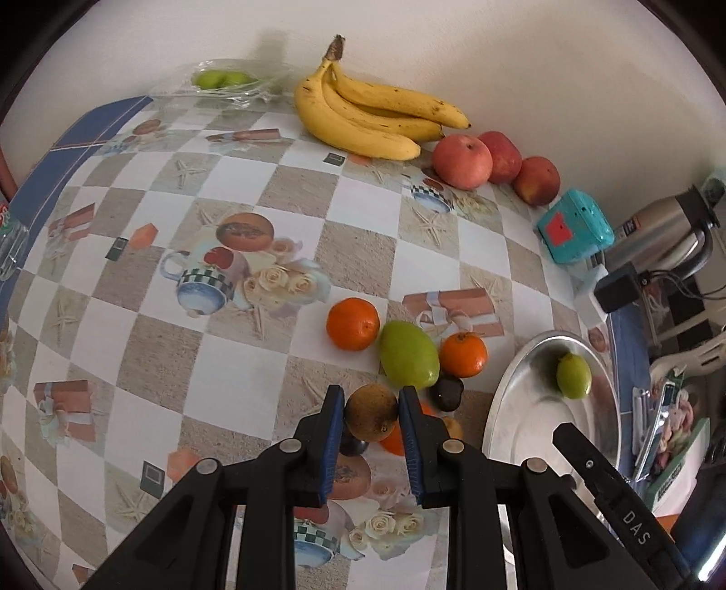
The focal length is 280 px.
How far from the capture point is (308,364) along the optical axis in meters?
0.19

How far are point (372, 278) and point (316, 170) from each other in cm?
13.2

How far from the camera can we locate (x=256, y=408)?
17.0 centimetres

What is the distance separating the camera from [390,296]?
0.22 m

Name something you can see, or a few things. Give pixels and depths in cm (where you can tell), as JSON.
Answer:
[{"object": "clear bag", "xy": [222, 83]}, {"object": "tablecloth", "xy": [227, 363], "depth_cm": 17.4}, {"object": "brown fruit", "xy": [370, 415], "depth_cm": 11.6}]

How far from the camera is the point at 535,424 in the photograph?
0.22 metres

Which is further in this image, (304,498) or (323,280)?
(323,280)

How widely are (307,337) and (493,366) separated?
16.0 centimetres

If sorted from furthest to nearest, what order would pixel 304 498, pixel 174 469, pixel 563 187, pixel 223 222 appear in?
pixel 563 187 → pixel 223 222 → pixel 174 469 → pixel 304 498

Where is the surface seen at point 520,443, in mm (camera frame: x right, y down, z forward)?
(138, 112, 207)

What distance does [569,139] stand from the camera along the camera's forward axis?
301 mm

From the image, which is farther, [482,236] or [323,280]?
[482,236]

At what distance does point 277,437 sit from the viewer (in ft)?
0.55

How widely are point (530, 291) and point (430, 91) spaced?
314 millimetres

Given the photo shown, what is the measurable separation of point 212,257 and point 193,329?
0.06 metres

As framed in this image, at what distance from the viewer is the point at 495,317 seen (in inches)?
9.63

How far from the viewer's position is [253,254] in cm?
20.7

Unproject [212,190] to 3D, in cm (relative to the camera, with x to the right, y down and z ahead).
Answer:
(-14.8, -12.3, 21.6)
